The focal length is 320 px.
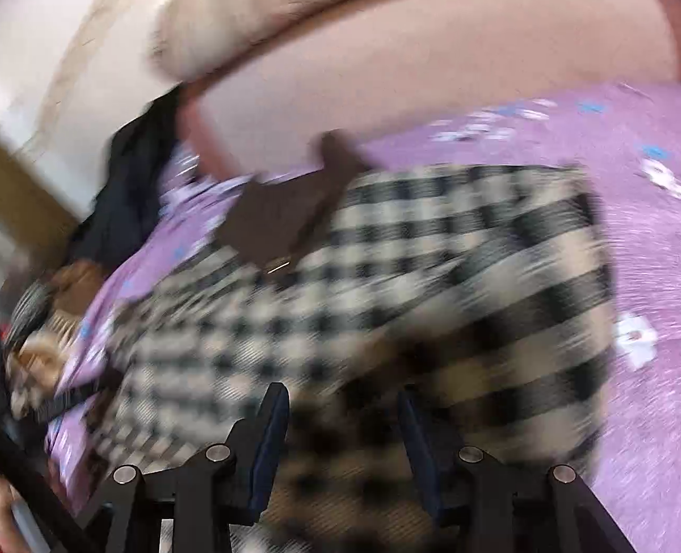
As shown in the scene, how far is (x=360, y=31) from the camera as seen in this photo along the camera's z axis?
0.275 m

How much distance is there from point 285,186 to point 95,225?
47.2cm

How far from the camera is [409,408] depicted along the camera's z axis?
0.098m

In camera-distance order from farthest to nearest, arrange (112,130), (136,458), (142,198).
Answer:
1. (112,130)
2. (142,198)
3. (136,458)

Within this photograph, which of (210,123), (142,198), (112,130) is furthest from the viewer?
(112,130)

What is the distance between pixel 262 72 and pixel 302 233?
244 mm

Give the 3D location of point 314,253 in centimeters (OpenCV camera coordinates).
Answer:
(-1.9, -1.7, 23.3)

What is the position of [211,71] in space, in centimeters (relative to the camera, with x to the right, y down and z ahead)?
(-16.8, -27.7, 34.0)

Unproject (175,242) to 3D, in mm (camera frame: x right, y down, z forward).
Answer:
(-254, -57, 452)

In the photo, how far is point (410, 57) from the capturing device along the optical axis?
0.913 ft

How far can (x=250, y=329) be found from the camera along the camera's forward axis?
8.32 inches

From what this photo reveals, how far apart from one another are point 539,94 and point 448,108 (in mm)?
105

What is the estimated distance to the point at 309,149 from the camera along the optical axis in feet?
1.275

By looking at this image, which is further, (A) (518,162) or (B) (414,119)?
(B) (414,119)

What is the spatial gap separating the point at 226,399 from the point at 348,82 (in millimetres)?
334

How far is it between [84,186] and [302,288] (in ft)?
4.164

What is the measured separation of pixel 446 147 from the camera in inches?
10.63

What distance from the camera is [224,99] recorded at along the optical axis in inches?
14.65

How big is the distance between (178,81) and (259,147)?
0.163 meters

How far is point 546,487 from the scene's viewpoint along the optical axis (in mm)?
56

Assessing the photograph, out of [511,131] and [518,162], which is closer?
[518,162]

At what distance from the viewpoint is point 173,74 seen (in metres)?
0.339

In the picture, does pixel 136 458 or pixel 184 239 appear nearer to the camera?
pixel 136 458
